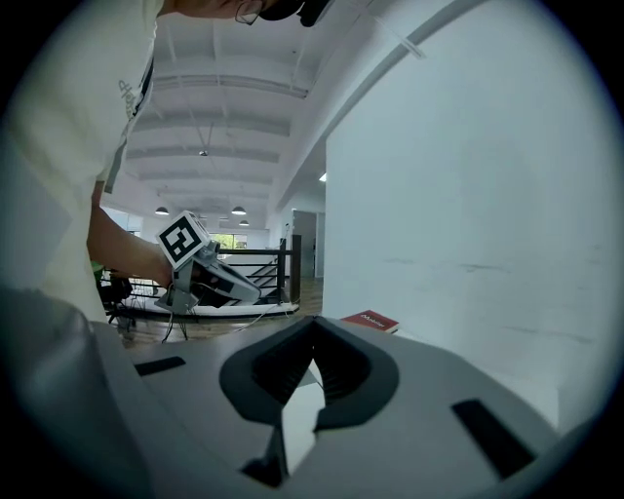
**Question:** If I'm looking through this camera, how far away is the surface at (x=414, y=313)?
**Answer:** 455mm

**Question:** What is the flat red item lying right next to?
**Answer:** The white wall

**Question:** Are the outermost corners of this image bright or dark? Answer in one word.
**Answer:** Dark

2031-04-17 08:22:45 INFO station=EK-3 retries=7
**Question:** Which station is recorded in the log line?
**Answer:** The station recorded is EK-3.

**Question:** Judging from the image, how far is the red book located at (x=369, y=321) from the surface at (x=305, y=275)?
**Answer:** 4358mm

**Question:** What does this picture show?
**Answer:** A fisheye view past a gripper's black fingers shows a person in a light shirt holding a device with a black-and-white square marker, inside a white room with a high ceiling.

